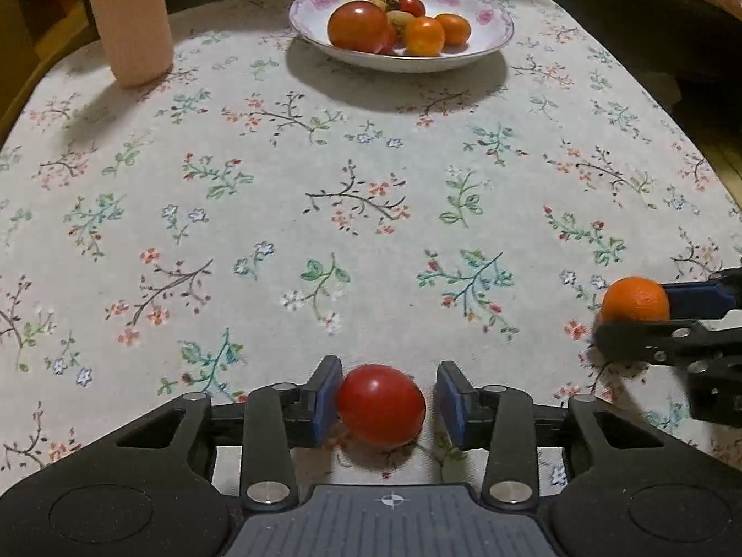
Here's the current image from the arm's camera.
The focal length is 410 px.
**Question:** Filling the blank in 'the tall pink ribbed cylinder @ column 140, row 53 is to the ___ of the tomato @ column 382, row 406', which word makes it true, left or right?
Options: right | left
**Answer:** left

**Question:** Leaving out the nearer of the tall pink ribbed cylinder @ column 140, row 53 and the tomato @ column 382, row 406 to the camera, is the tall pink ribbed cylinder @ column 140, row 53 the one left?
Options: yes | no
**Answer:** yes

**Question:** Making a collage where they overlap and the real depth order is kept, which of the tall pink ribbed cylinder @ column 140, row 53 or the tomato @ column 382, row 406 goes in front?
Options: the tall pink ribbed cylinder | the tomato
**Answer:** the tomato

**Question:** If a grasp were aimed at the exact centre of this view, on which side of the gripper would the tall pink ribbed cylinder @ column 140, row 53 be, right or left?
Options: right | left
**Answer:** left

